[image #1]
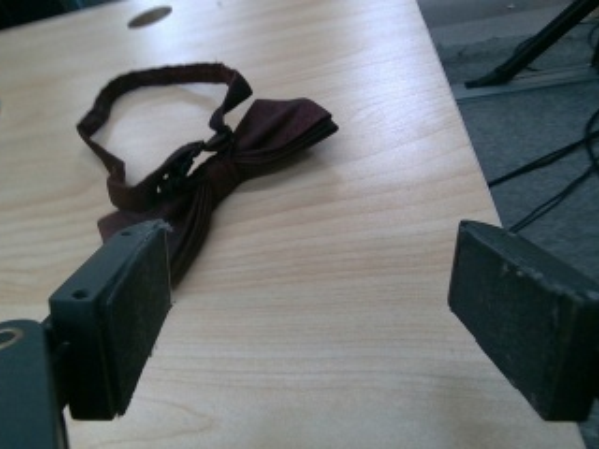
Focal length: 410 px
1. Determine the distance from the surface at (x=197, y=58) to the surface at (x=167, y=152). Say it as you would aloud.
twelve centimetres
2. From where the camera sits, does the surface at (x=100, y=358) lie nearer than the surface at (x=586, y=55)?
yes
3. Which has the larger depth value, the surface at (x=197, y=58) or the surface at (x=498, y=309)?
the surface at (x=197, y=58)
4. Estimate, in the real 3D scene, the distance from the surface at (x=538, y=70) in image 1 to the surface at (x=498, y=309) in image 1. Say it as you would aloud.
one hundred fifty-one centimetres
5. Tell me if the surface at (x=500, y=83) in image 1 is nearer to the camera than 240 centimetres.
yes
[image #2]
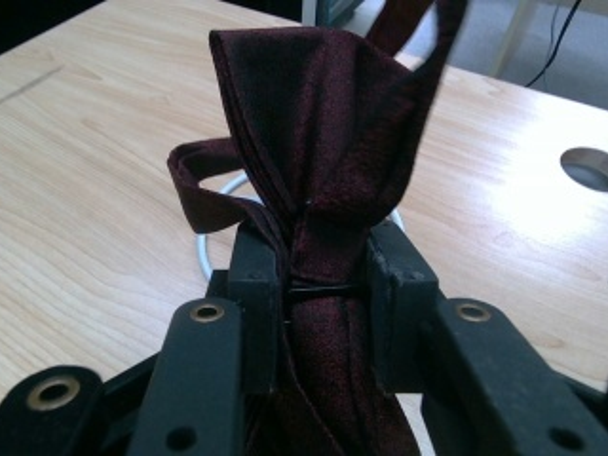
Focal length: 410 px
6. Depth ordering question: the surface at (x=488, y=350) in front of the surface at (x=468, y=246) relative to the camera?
yes
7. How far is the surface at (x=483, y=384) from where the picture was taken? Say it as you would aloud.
six centimetres
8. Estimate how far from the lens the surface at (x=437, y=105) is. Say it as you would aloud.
thirty-seven centimetres
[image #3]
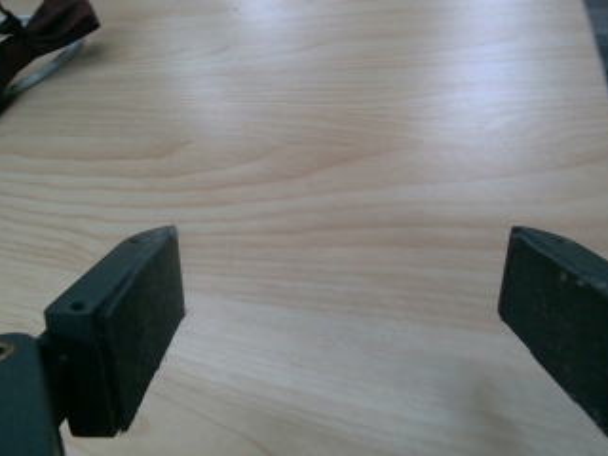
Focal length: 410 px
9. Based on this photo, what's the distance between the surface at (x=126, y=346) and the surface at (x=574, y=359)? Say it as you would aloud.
eight centimetres
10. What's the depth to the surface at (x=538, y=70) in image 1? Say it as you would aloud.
one hundred thirty-one centimetres
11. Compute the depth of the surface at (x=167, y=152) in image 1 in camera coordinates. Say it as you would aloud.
twenty-four centimetres
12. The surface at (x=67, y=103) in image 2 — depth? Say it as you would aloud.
thirty-six centimetres
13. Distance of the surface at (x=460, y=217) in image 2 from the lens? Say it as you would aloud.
twenty-nine centimetres
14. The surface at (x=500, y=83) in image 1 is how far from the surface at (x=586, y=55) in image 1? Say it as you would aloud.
twenty-six centimetres
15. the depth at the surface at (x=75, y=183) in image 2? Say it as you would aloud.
thirty centimetres
